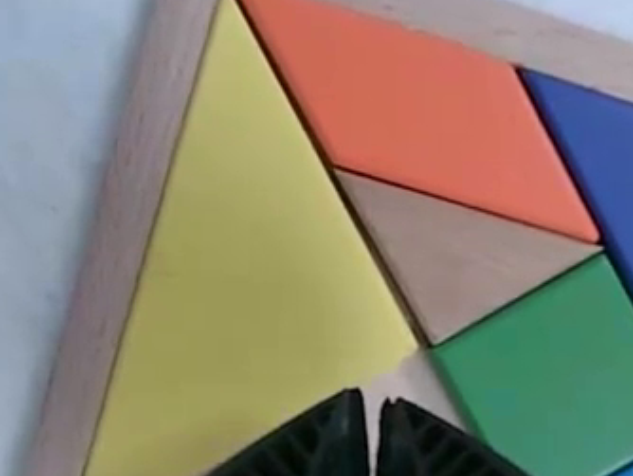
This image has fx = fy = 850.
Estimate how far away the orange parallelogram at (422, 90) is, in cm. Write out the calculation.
Physical span ~ 2.7 cm
Endpoints: (392, 182), (440, 38)
Apparent span = sqrt((440 - 392)**2 + (182 - 38)**2) = 152 px
Depth = focal length * physical span / apparent span = 850 * 2.7 / 152 = 15.1 cm
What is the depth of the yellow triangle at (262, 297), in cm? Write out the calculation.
Physical span ~ 5.1 cm
Endpoints: (145, 264), (418, 342)
Apparent span = sqrt((418 - 145)**2 + (342 - 264)**2) = 284 px
Depth = focal length * physical span / apparent span = 850 * 5.1 / 284 = 15.3 cm
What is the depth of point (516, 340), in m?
0.153
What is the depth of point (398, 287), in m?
0.154
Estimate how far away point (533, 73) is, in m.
0.153
